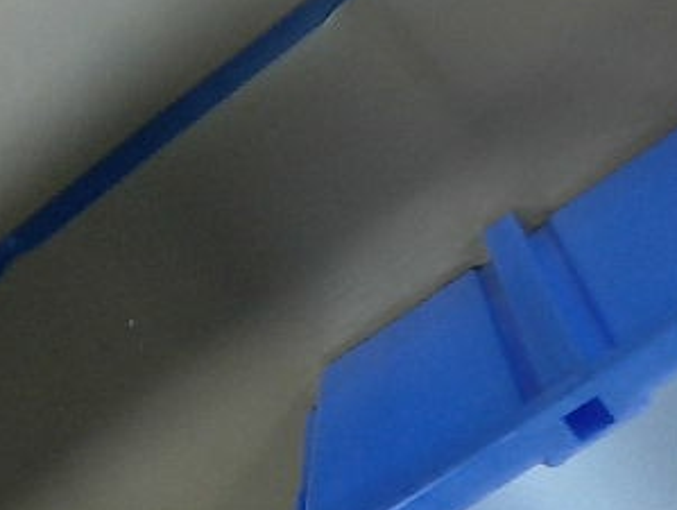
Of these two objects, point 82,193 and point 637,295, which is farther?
point 82,193

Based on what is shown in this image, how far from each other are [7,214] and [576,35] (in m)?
0.208

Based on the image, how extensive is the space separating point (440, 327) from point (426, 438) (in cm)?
7.2

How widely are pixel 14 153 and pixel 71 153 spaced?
0.019 meters

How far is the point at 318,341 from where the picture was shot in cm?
39.2

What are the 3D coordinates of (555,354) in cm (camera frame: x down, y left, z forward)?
(2.6, -5.7, 27.0)

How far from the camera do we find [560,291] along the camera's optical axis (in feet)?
1.021

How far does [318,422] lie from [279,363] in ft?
0.166

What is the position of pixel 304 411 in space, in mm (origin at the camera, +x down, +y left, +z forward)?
(59, 13, 402)

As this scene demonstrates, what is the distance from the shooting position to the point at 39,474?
0.413 metres

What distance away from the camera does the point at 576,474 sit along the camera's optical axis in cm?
38.8

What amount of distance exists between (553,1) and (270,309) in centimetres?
15.0

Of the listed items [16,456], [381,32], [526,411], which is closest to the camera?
[526,411]

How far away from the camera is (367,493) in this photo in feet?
0.917

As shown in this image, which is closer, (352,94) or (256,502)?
(352,94)

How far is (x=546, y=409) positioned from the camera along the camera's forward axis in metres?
0.247

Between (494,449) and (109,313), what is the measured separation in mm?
187

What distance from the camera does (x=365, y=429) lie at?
12.60 inches

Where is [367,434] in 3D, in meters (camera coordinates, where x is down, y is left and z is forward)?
(0.053, -0.009, 0.315)

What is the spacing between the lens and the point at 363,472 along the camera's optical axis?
29.2 centimetres

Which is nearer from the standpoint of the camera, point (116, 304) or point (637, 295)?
point (637, 295)

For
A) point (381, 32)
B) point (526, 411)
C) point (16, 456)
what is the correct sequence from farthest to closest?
point (16, 456)
point (381, 32)
point (526, 411)

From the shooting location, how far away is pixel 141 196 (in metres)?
0.375
